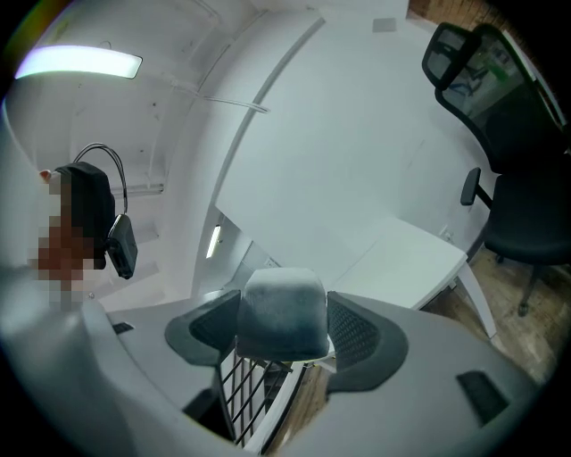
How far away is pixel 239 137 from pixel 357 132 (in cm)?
102.1

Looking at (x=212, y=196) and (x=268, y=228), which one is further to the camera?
(x=212, y=196)

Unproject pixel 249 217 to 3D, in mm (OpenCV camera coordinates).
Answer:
(-355, -92, 1288)

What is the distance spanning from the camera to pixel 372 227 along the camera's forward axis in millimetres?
874

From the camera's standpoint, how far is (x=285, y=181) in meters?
1.06

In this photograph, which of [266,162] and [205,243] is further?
[205,243]

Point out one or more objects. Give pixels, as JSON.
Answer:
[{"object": "small grey-blue rounded block", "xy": [281, 304]}, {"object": "black office chair", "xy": [523, 178]}, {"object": "white table", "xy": [410, 259]}]

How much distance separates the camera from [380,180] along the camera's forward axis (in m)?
0.78

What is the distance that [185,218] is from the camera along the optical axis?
1737mm

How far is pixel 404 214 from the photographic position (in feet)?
2.49

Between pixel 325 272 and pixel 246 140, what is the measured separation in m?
1.39

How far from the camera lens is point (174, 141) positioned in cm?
146.7

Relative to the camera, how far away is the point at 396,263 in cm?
56.0

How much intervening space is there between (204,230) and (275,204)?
1140mm

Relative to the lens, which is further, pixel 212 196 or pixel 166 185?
pixel 166 185

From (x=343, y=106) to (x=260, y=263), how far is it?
4.48m

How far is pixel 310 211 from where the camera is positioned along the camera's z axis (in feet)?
3.40

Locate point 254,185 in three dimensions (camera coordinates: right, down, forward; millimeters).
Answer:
(-282, -378, 1181)
